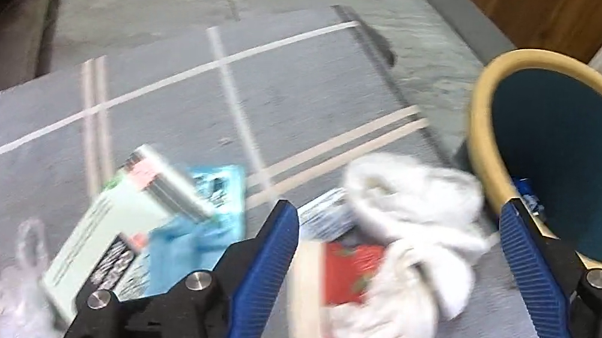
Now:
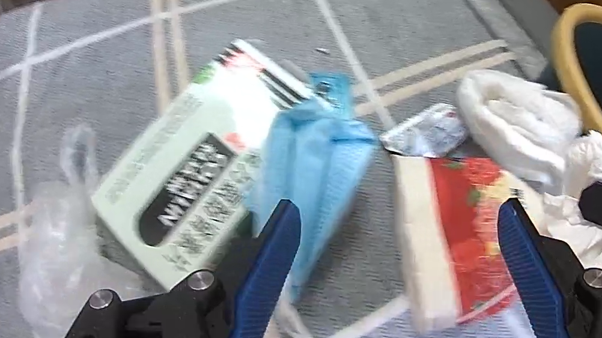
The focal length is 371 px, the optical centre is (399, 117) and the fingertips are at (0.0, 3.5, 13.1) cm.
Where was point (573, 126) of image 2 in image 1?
[466, 205]
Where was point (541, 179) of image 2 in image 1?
[426, 265]
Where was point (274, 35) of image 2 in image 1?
[184, 128]
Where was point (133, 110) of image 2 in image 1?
[70, 203]
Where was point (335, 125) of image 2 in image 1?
[196, 239]
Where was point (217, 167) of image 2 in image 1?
[125, 262]
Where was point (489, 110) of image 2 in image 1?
[368, 201]
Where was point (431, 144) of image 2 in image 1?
[315, 234]
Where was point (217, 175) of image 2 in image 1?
[126, 268]
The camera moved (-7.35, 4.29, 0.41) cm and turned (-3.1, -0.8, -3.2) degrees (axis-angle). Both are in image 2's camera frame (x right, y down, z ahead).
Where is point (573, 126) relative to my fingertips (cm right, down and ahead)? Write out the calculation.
Same point in image 1: (466, 205)
Lens distortion: too large to triangulate
Depth ≈ 23.3 cm
Right of the camera ≈ 11.8 cm
Down from the camera ≈ 0.6 cm
Offset = (right, down, depth) − fingertips = (11.8, 0.6, 23.3) − (0.0, 3.5, 13.1) = (11.8, -2.9, 10.2) cm
Between the fingers? no
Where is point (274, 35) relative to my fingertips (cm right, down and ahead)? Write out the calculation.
Same point in image 1: (184, 128)
Lens distortion: too large to triangulate
Depth ≈ 24.9 cm
Right of the camera ≈ -8.9 cm
Down from the camera ≈ -5.8 cm
Offset = (right, down, depth) − fingertips = (-8.9, -5.8, 24.9) − (0.0, 3.5, 13.1) = (-8.9, -9.3, 11.8) cm
Between the fingers? no
